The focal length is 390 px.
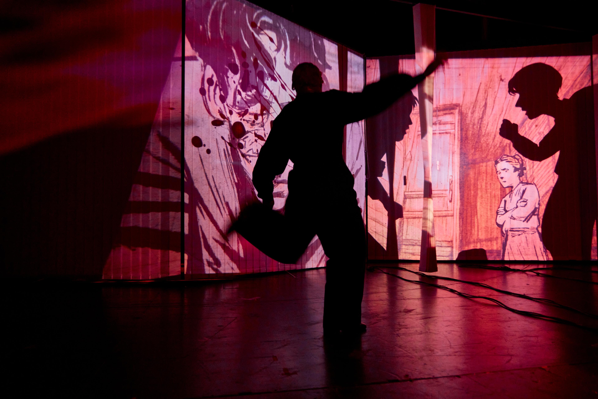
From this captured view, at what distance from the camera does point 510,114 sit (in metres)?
4.79

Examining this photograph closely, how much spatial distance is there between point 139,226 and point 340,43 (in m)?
3.14

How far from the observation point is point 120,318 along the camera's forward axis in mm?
2135

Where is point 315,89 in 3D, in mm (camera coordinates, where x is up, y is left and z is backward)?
(546, -84, -1922)

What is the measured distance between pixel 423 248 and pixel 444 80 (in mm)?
2237

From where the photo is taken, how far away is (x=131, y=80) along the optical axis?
11.3 feet

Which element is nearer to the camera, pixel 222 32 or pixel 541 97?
pixel 222 32

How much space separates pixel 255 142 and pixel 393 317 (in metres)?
2.34

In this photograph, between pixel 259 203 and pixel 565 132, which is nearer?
pixel 259 203

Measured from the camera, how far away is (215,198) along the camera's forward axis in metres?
3.62

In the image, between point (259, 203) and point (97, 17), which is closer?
point (259, 203)

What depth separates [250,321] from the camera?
2.06 metres

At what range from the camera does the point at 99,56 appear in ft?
11.2

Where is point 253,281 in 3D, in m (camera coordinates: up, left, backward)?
(-0.75, 0.42, -3.52)

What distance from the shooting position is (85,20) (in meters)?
3.38

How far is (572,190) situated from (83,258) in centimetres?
543

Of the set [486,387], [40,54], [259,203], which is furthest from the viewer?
[40,54]

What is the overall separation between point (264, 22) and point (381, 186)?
234 cm

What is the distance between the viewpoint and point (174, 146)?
3465 millimetres

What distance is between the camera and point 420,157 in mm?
4820

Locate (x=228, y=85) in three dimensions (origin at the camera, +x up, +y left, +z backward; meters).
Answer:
(1.09, 0.68, -3.71)

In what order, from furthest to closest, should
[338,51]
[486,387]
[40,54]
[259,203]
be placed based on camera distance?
[338,51]
[40,54]
[259,203]
[486,387]

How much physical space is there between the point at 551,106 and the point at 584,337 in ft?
13.1
